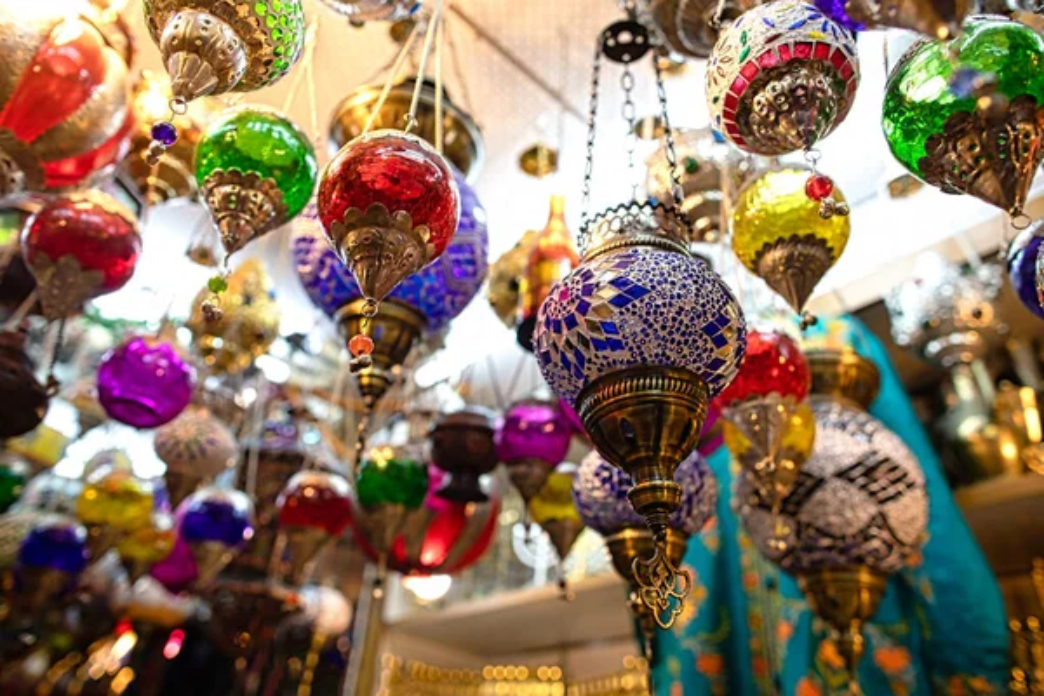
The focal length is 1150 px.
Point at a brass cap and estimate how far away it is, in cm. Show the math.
Location: (844, 376)
Edges: (806, 357), (877, 392)
Span in the image = √((877 − 806)² + (392 − 357)²) = 79 px
Physical span ≈ 9.4 cm
Depth = focal length × physical span ÷ span in the image = 1150 × 9.4 ÷ 79 = 136.8 cm
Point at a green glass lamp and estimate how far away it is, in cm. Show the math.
Location: (253, 173)
Edges: (234, 253), (263, 108)
Span in the image = √((263 − 234)² + (253 − 108)²) = 148 px
Physical span ≈ 13.6 cm
Depth = focal length × physical span ÷ span in the image = 1150 × 13.6 ÷ 148 = 105.7 cm
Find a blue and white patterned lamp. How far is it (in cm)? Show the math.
Location: (642, 359)
Edges: (629, 206), (663, 623)
Span in the image = √((663 − 629)² + (623 − 206)²) = 418 px
Physical span ≈ 32.2 cm
Depth = focal length × physical span ÷ span in the image = 1150 × 32.2 ÷ 418 = 88.6 cm
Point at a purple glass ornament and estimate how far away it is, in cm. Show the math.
Location: (416, 287)
Edges: (298, 270), (486, 263)
Span in the image = √((486 − 298)² + (270 − 263)²) = 188 px
Physical span ≈ 19.4 cm
Depth = focal length × physical span ÷ span in the image = 1150 × 19.4 ÷ 188 = 118.7 cm
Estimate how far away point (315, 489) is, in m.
1.522
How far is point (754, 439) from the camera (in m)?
1.122
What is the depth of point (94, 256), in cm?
122.5
